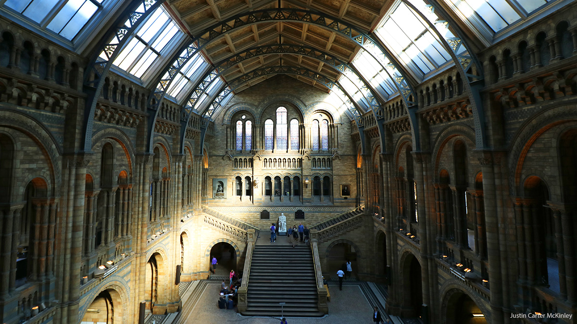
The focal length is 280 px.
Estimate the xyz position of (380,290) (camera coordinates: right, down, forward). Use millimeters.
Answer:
(7352, 10304, 22578)

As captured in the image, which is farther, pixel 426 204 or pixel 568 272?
pixel 426 204

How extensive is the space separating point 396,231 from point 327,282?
318 inches

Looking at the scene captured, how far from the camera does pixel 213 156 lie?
1204 inches

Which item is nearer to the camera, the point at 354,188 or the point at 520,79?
the point at 520,79

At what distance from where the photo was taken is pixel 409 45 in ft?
46.1

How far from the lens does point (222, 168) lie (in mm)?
30453

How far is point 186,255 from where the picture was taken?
24469 millimetres

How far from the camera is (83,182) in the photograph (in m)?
10.8

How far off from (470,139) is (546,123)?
3.40 metres

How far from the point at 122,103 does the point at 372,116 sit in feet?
59.4

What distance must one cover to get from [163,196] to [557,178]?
2027 cm

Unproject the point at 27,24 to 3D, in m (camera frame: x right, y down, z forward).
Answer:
(-7.89, -4.17, 8.49)

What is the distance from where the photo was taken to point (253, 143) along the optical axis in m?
30.6

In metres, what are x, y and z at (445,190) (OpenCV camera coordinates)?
(8.01, 1.44, 14.31)

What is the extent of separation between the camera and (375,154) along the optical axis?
2472cm

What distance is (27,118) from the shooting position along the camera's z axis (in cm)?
884

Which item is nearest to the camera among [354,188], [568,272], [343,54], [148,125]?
[568,272]

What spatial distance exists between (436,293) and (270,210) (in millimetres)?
17908

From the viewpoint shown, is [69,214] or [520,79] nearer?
[520,79]

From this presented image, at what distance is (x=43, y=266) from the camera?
9734 millimetres

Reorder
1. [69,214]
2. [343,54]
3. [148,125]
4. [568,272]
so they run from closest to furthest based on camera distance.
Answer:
1. [568,272]
2. [69,214]
3. [148,125]
4. [343,54]

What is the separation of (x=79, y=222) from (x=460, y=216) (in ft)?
53.0
